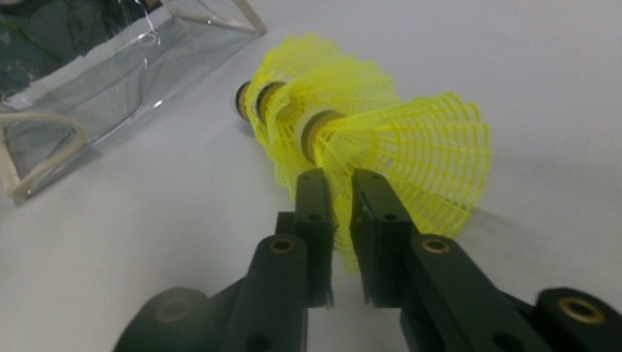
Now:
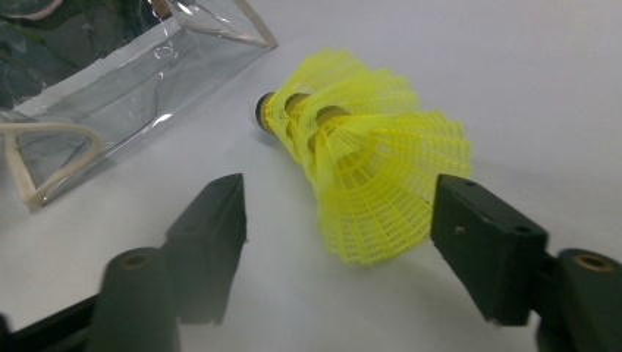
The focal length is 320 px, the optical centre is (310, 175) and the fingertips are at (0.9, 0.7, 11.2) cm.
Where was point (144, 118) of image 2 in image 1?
[129, 108]
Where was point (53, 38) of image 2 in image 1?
[30, 26]
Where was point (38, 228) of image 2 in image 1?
[23, 221]
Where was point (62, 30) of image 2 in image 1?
[38, 16]
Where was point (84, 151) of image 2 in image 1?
[69, 142]
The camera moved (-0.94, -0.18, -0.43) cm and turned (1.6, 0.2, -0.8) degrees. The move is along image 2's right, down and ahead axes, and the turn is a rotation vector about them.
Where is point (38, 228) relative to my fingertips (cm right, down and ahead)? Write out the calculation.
Same point in image 1: (23, 221)
Lens distortion: small
With the camera's turn undone = (23, 221) rotated by (-1.6, -0.2, 0.8) degrees = (19, 226)
Shift in x = 19 - 38 = -19 px
Pixels from centre = 19 - 310 = -291 px
Depth = (focal length × move right - pixels from centre × move ahead) / shift = (320 × (-0.94) - (-291) × (-0.43)) / (-19) = (-300.8 - 125.13) / (-19) = -425.93 / (-19) = 22.4 cm
Right of the camera ≈ -19.2 cm
Down from the camera ≈ 3.7 cm
Offset = (right, down, depth) - fingertips = (-19.2, 3.7, 22.4) - (0.9, 0.7, 11.2) = (-20.1, 3.0, 11.2) cm
Would the fingertips close on that exact spot? no
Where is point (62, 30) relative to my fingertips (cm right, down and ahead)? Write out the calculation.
Same point in image 1: (38, 16)
Lens distortion: small
With the camera's turn undone = (38, 16) rotated by (-1.6, -0.2, 0.8) degrees = (42, 23)
Shift in x = 42 - 62 = -20 px
Pixels from centre = 42 - 310 = -268 px
Depth = (focal length × move right - pixels from centre × move ahead) / shift = (320 × (-0.94) - (-268) × (-0.43)) / (-20) = (-300.8 - 115.24) / (-20) = -416.04 / (-20) = 20.8 cm
Right of the camera ≈ -16.3 cm
Down from the camera ≈ -9.6 cm
Offset = (right, down, depth) - fingertips = (-16.3, -9.6, 20.8) - (0.9, 0.7, 11.2) = (-17.2, -10.3, 9.6) cm
Would the fingertips close on that exact spot? no
